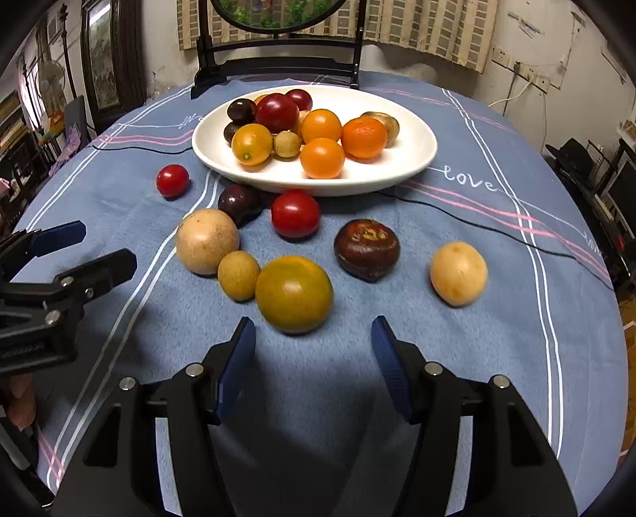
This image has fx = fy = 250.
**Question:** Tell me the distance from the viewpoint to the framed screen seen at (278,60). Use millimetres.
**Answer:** roughly 389 mm

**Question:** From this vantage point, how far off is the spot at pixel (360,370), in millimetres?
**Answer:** roughly 116 mm

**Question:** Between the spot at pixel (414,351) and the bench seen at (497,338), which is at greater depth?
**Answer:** the bench seen at (497,338)

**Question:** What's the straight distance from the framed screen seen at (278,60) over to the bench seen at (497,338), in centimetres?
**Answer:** roughly 58.1 cm

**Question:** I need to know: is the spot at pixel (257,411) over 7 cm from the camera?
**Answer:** yes

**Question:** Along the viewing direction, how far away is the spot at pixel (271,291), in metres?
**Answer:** roughly 0.111 m

